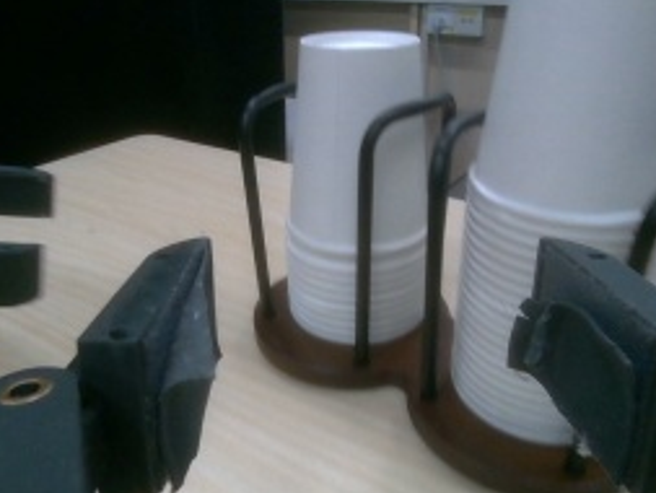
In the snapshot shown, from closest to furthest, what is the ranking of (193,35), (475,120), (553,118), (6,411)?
(6,411) → (553,118) → (475,120) → (193,35)

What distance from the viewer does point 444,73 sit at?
1.679 m

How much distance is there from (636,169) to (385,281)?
12.3 cm

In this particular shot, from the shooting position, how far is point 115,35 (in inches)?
50.05

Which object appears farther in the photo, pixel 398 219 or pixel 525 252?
pixel 398 219

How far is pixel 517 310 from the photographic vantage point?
205 mm

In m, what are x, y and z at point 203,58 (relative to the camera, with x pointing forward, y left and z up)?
(1.386, 0.309, 0.467)

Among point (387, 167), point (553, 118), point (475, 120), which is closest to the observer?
point (553, 118)

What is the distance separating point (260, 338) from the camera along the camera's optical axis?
0.296 metres

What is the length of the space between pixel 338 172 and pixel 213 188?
280 mm

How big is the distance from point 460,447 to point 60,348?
216 mm

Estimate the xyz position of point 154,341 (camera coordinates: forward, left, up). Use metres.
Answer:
(0.070, 0.022, -0.012)

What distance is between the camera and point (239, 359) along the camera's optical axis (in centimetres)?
29.5

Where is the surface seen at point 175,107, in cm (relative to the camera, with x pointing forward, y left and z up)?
(142.7, 39.0, 35.4)

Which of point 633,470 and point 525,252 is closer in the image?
point 633,470

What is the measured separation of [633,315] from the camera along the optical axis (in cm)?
7.1

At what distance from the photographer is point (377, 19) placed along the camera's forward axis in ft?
5.581

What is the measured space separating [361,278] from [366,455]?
0.245 ft

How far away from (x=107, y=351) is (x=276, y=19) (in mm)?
1474

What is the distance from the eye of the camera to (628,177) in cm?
17.5

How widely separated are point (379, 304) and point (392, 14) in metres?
1.579

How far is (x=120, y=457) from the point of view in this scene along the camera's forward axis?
7.1cm

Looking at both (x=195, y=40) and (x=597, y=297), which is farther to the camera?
(x=195, y=40)
